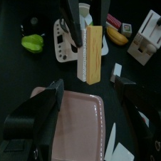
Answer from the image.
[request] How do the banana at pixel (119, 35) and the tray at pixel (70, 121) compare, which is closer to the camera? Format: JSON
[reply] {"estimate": "tray"}
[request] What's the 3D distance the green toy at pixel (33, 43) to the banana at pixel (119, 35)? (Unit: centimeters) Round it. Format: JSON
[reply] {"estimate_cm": 33}
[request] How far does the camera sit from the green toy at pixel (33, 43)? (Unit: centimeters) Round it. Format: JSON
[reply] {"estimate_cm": 39}
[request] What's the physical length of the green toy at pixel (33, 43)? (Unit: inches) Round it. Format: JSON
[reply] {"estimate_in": 3}
